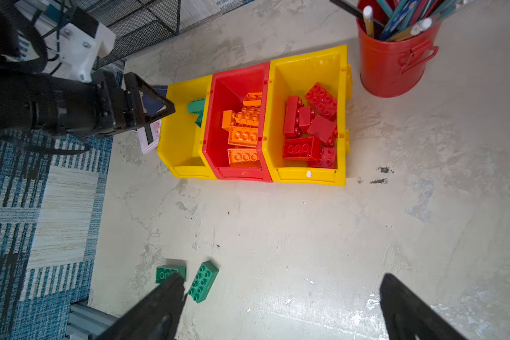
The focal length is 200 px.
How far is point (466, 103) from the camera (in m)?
0.28
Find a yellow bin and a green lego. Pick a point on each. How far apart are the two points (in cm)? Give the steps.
Yellow bin: at (295, 72), depth ≈ 32.7 cm
Green lego: at (206, 273), depth ≈ 38.1 cm
Difference across the image ≈ 37.2 cm
Depth difference = 38.1 - 32.7 = 5.4 cm
Straight-line distance = √(difference across the image² + depth difference²) = √(37.2² + 5.4²) = 37.6 cm
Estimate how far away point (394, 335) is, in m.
0.08
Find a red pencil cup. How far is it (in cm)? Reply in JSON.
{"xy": [393, 62], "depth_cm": 24.6}
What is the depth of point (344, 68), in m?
0.27
